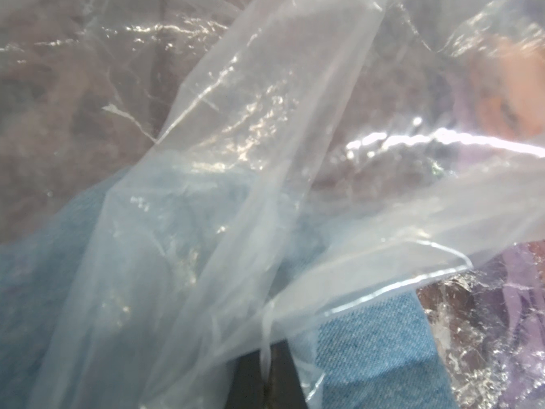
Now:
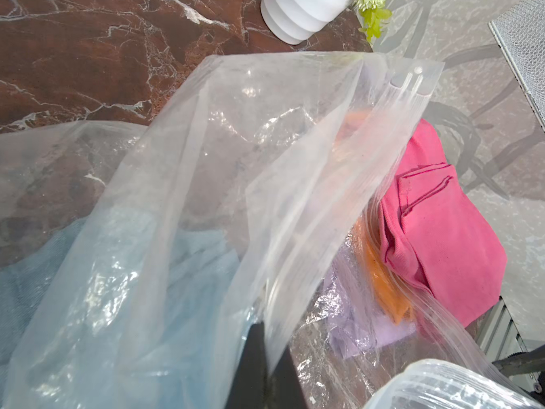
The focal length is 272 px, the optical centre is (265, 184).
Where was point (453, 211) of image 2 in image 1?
out of view
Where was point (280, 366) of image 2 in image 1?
on the gripper
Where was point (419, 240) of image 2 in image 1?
out of view
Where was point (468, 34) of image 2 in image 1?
out of view
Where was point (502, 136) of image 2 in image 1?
out of view
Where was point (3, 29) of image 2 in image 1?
out of view
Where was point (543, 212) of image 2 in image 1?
out of view
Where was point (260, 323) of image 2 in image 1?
moved
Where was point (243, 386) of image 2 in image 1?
on the gripper
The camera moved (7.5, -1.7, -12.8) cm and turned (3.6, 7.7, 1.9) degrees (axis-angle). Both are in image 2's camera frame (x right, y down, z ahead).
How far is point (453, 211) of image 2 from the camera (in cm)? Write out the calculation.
Match in image 1: out of view, so can't triangulate
Depth ≈ 38.5 cm
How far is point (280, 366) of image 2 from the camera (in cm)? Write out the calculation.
Match in image 1: it moves with the camera, so can't triangulate
Depth ≈ 7.3 cm
